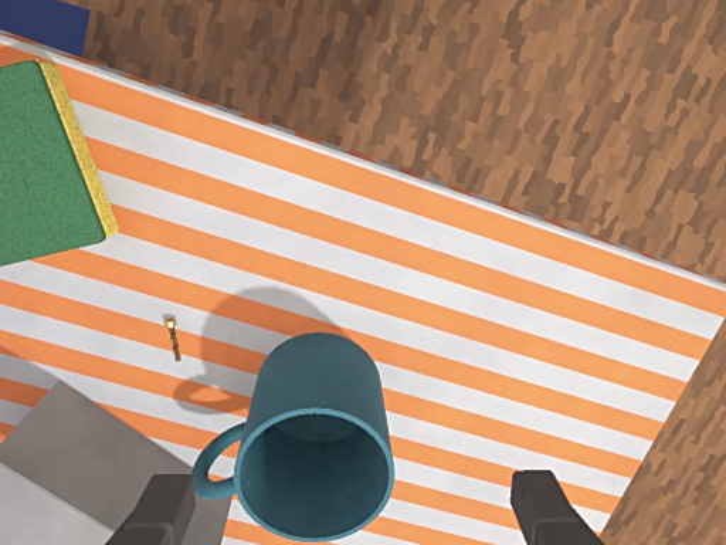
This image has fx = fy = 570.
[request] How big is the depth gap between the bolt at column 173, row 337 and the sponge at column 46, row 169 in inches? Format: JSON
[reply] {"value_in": 2.2}
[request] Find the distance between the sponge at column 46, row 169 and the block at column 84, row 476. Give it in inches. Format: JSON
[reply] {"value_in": 6.9}
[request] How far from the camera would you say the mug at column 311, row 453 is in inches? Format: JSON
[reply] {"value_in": 14.9}
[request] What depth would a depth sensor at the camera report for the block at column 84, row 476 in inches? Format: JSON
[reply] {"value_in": 12.8}
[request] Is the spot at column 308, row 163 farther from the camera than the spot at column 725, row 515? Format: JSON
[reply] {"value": false}
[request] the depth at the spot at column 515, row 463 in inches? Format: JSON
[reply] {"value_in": 16.1}
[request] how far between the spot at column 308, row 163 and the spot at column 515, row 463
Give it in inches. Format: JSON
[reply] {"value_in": 10.2}
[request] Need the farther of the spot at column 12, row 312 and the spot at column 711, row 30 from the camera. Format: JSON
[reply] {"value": "spot at column 711, row 30"}
